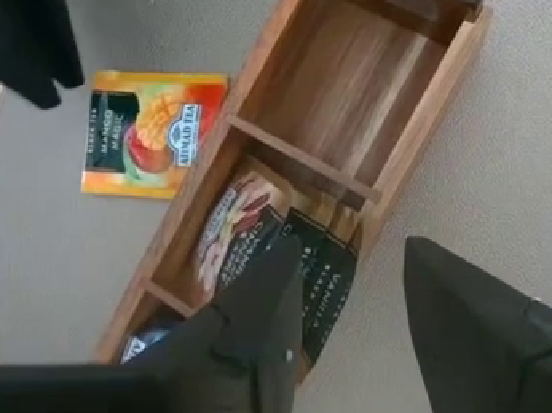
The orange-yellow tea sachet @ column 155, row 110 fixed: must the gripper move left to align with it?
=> yes
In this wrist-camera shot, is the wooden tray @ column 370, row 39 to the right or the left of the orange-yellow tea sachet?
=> right
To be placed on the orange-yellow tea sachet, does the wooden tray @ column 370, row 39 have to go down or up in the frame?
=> down
